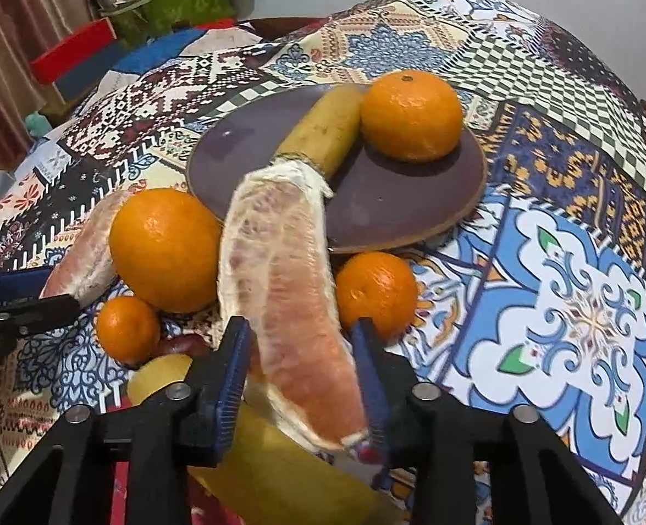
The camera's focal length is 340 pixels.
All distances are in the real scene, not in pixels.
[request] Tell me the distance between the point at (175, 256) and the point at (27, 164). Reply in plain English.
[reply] 0.835 m
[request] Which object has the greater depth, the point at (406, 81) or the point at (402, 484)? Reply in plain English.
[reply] It's the point at (406, 81).
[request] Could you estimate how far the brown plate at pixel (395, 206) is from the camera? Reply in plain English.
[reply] The depth is 0.181 m.
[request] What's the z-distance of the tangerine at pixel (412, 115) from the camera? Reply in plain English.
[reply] The camera is 0.179 m from the tangerine at pixel (412, 115).
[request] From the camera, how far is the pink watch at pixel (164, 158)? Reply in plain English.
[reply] I don't see any pink watch in this image.
